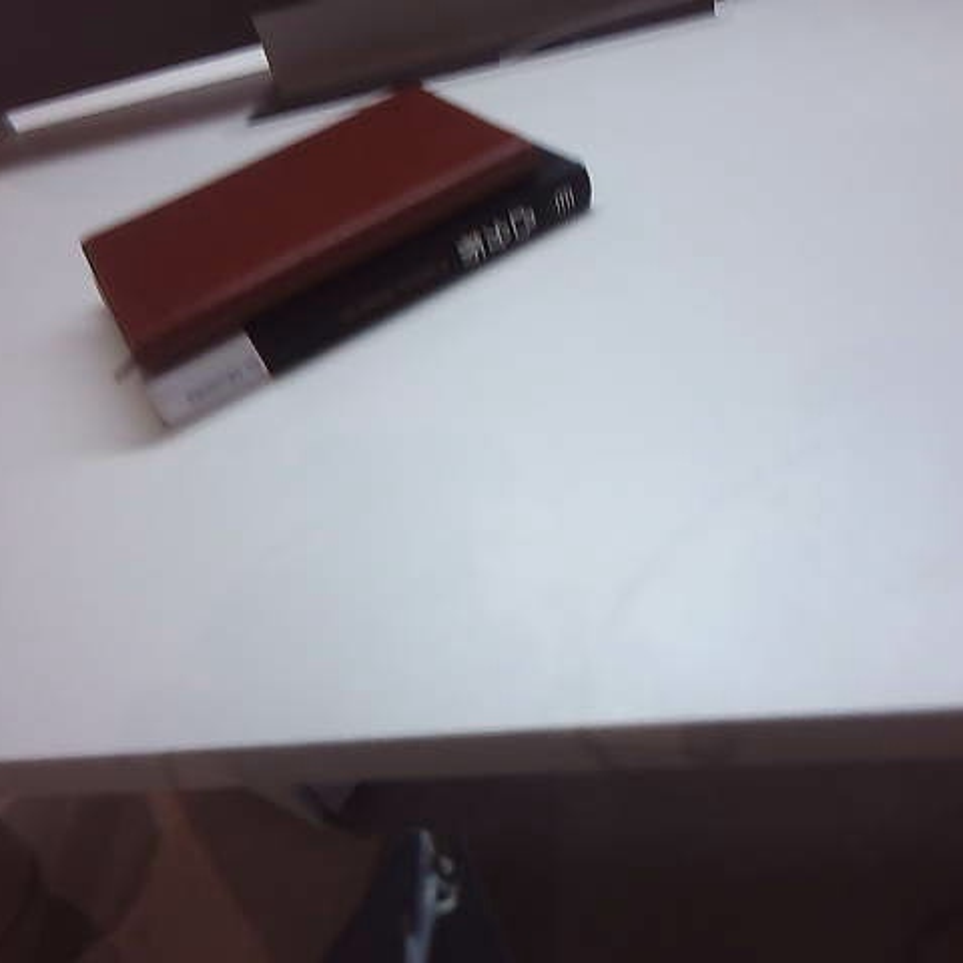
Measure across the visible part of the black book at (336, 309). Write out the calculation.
Actual size ≈ 24.4 cm
Edges: (158, 412), (583, 169)
Size in pixels = √((583 − 158)² + (412 − 169)²) = 490 px
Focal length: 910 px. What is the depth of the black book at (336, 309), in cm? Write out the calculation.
Distance = focal length × actual size / size in pixels = 910 × 24.4 / 490 = 45.3 cm
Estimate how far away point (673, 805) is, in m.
1.01
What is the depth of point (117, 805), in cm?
122.7
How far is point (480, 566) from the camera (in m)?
0.32
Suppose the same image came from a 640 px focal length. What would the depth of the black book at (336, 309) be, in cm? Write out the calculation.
Distance = focal length × actual size / size in pixels = 640 × 24.4 / 490 = 31.9 cm
